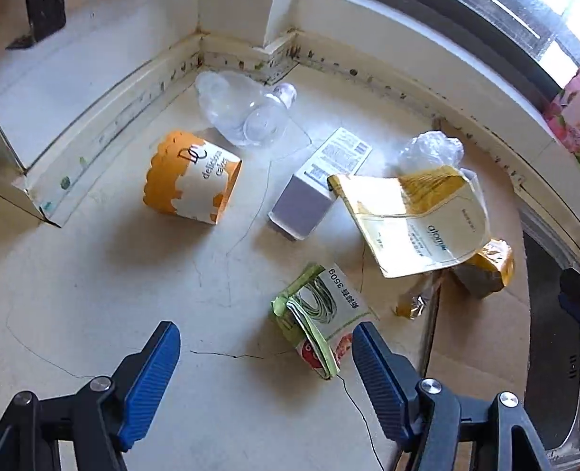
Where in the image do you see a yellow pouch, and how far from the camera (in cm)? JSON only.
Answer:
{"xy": [416, 215], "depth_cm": 20.5}

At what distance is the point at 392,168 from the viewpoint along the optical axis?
0.294 m

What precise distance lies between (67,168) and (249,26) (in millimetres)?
246

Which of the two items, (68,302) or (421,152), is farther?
(421,152)

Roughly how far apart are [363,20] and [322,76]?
10.5cm

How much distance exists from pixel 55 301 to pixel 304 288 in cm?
17.7

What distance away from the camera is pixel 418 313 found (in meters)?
0.213

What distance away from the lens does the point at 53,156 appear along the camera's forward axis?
161mm

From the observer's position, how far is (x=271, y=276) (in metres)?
0.201

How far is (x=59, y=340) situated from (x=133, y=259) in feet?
0.263

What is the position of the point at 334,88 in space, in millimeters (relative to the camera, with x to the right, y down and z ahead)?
(62, -193, 349)

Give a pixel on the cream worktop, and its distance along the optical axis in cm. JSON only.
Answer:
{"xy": [41, 310], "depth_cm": 14.3}

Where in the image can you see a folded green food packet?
[318,320]

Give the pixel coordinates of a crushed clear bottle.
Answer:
(247, 109)

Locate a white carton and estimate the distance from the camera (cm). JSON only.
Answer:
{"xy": [318, 189], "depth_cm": 20.3}

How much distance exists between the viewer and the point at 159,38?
0.748ft

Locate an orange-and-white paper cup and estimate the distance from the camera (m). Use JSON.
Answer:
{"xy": [190, 180], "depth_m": 0.167}

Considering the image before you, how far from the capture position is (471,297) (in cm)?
23.1

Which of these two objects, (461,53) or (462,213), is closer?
(462,213)

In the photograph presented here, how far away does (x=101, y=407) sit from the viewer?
0.182 feet

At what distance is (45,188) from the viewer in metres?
0.161

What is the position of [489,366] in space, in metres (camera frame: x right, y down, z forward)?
(0.186, 0.114, 0.202)

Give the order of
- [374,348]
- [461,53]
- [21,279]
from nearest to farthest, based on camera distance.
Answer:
[374,348], [21,279], [461,53]
